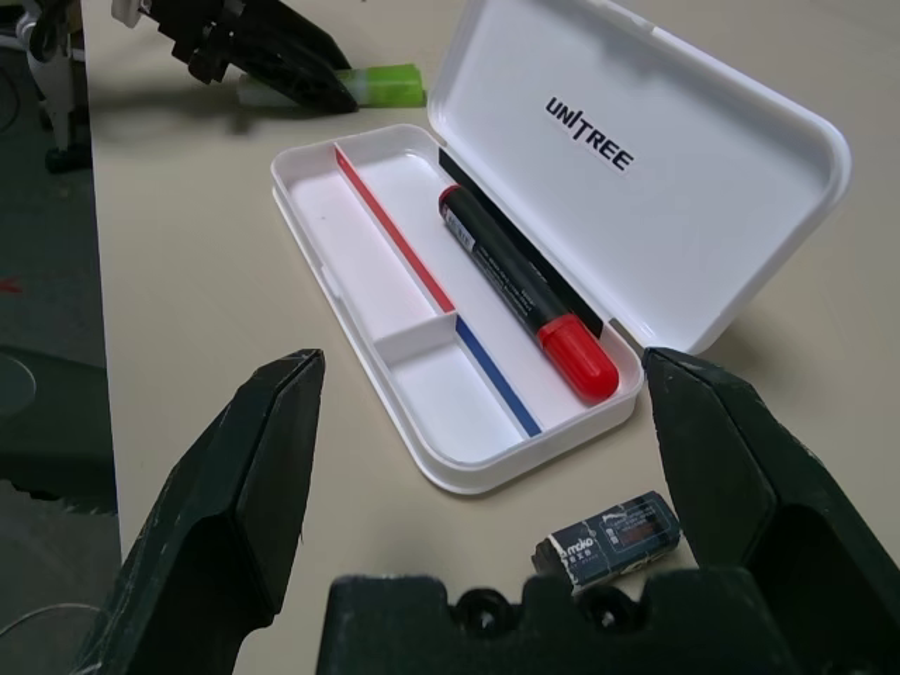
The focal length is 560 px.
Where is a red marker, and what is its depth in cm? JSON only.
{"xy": [528, 281], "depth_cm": 22.1}
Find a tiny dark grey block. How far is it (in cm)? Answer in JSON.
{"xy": [615, 535], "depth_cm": 15.8}
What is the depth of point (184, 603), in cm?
6.9
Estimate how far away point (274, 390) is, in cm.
9.4
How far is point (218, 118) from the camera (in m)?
0.322
